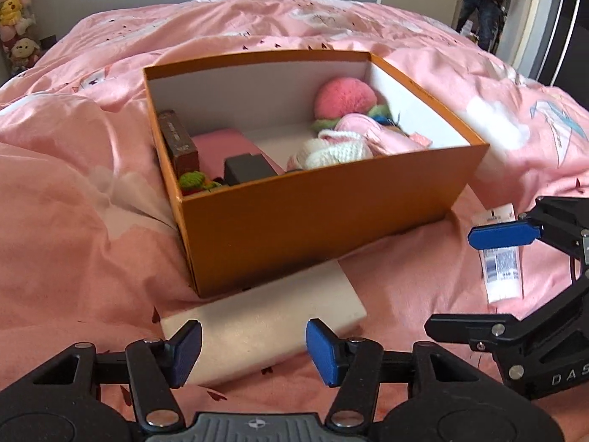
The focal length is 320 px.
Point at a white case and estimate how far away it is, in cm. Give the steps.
Position in the image: (267, 320)
Opposite edges: (253, 288), (278, 363)
Size in the image = √((278 − 253)² + (363 − 288)²) = 79 px
Physical size ≈ 6.2 cm
Depth = focal length × physical size / size in the image = 320 × 6.2 / 79 = 25.1 cm
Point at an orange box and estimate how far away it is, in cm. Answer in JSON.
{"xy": [322, 223], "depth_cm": 23.7}
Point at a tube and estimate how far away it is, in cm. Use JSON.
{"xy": [501, 261], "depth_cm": 25.3}
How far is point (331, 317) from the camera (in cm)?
24.1
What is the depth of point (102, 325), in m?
0.202
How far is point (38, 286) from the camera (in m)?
0.177
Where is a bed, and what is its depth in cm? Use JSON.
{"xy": [22, 231], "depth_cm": 18.2}
